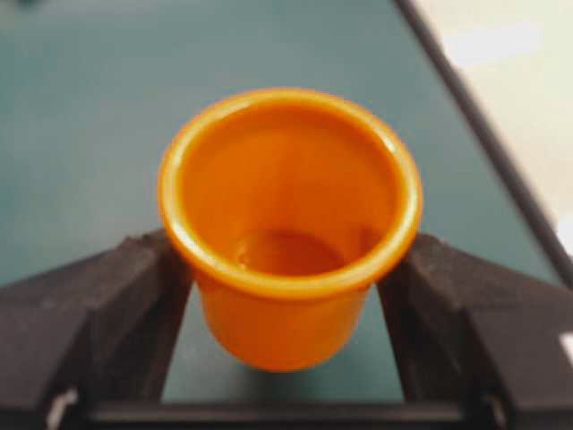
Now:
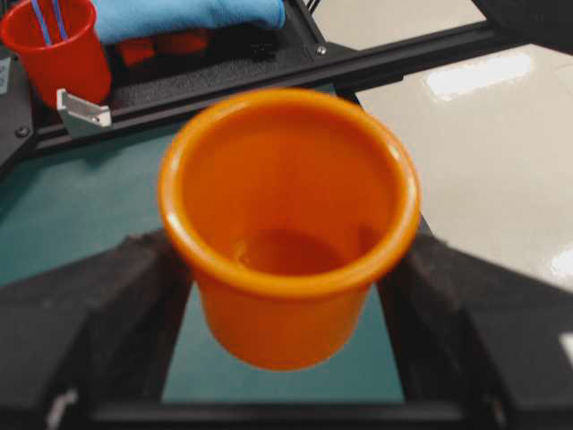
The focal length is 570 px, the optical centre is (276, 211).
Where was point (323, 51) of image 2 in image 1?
out of view
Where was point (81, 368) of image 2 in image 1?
on the gripper
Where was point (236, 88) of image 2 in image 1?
out of view
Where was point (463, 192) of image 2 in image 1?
hidden
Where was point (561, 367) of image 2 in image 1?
on the gripper
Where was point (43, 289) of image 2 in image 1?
on the gripper
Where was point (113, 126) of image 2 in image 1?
out of view
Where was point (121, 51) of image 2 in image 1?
out of view
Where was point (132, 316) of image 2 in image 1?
on the gripper
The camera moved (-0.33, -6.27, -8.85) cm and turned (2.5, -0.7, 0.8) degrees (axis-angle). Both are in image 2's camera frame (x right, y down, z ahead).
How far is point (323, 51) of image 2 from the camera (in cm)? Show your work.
Same point in image 1: out of view, so can't triangulate
Depth ≈ 43.6 cm
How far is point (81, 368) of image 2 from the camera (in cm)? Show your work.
Same point in image 1: it moves with the camera, so can't triangulate
Depth ≈ 9.3 cm
